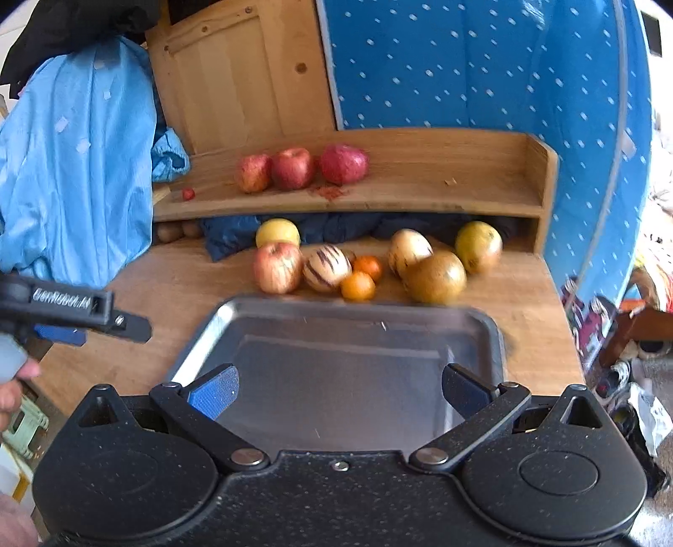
### Checking: how far is the wooden shelf at (421, 198) from my camera right now? Use mm. A rough figure will do.
369 mm

### The brown round fruit at (435, 278) is how far from the camera? Use mm. A rough figure will do.
290 mm

### What's the as-the-crow-flies distance from the red-yellow apple at (278, 267) to the empty metal tray at (499, 337)? Use mm. A rough figure will do.
237 mm

### Is it the case that the empty metal tray at (499, 337) is closer to the camera than the yellow apple at (278, 232)?
Yep

### At what distance from the camera does the surface at (302, 412) appear? Use mm. A rough figure will do.
245 mm

### How far from the camera would you say the red-yellow apple at (278, 267) is? Use mm. A rough figure will do.
342 mm

### How far does the wooden shelf at (421, 198) sit from the yellow apple at (278, 232)? Use mm. A rough figure will do.
188 mm

### Which is at a greater distance from the camera, the surface at (427, 158) or the surface at (465, 56)?
The surface at (427, 158)

